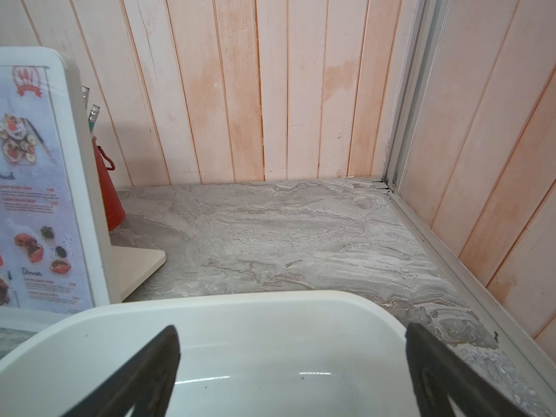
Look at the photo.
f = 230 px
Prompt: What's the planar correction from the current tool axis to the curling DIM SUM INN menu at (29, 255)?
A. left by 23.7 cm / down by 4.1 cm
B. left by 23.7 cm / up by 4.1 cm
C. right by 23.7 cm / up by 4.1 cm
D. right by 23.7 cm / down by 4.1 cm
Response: A

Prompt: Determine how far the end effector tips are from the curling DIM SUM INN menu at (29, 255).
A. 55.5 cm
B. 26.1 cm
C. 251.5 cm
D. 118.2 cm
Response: B

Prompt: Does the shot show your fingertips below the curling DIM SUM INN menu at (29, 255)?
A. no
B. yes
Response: B

